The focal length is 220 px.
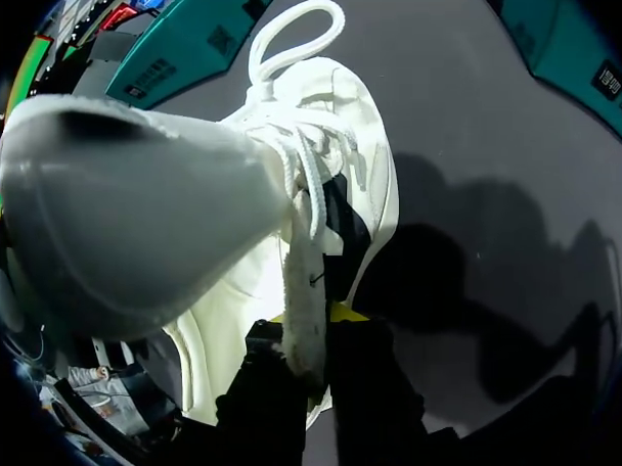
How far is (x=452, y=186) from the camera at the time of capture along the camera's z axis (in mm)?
131

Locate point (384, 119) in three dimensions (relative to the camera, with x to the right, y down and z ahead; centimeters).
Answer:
(6.0, -9.3, 15.2)

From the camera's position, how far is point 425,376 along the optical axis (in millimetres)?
127

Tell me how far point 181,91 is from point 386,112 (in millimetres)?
382

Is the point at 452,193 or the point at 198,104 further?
the point at 198,104

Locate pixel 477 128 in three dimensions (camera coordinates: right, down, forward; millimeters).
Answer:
(133, -82, 120)

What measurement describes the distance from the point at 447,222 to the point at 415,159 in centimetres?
5.2

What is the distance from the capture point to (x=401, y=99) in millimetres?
146

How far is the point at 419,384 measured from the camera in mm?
128

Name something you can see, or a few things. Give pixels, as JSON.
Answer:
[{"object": "laces", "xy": [295, 159]}]

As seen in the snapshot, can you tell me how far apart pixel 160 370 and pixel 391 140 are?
0.510 meters

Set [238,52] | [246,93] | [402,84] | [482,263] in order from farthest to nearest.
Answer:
[238,52]
[246,93]
[402,84]
[482,263]

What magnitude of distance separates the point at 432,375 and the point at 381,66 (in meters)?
0.276

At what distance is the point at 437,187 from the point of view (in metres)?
0.136

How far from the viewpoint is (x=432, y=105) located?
0.446 ft

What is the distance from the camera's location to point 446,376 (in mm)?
120

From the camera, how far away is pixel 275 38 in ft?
0.691

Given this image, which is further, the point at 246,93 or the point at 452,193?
the point at 246,93
